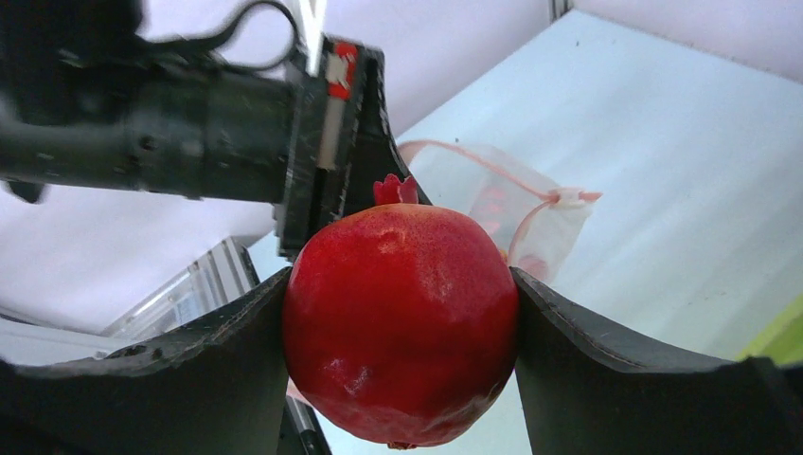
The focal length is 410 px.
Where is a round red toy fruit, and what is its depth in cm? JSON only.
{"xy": [400, 324], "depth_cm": 10.1}
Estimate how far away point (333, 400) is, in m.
0.104
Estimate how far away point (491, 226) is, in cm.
53.1
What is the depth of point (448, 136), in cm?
64.8
